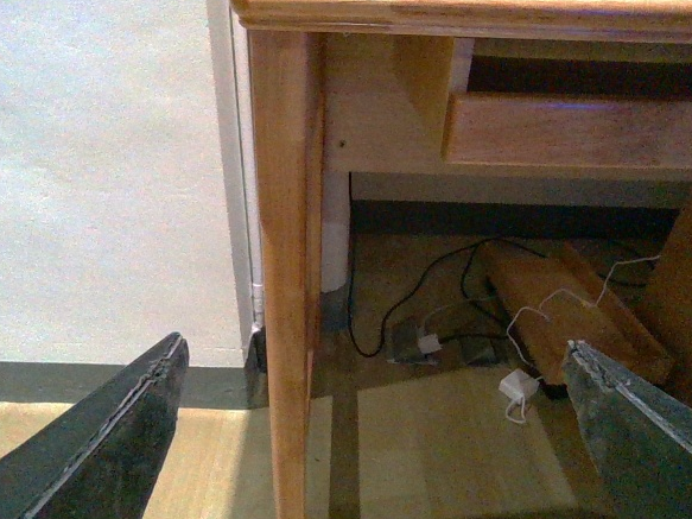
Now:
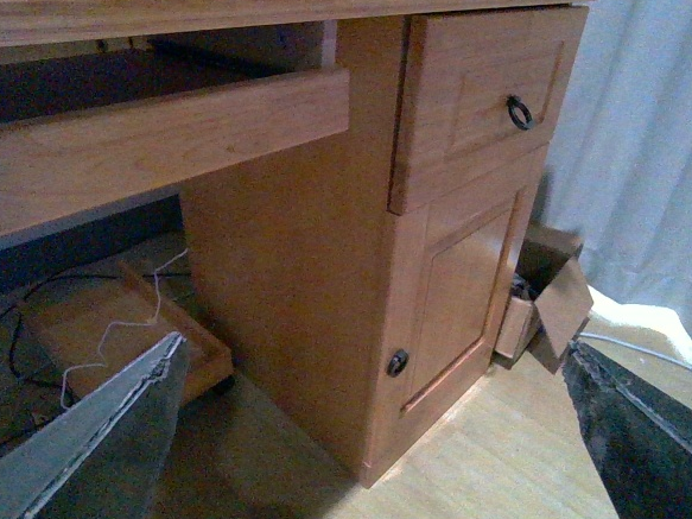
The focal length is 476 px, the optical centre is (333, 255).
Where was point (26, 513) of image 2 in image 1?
on the gripper
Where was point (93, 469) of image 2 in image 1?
on the gripper
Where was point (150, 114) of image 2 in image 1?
moved
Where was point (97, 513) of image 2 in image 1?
on the gripper
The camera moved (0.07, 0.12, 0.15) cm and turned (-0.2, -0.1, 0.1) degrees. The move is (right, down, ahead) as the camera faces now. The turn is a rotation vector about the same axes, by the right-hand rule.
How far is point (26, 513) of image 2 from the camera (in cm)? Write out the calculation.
Same point in image 1: it moves with the camera, so can't triangulate
Depth ≈ 5.7 cm
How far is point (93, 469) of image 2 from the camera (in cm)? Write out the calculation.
Same point in image 1: it moves with the camera, so can't triangulate
Depth ≈ 6.8 cm
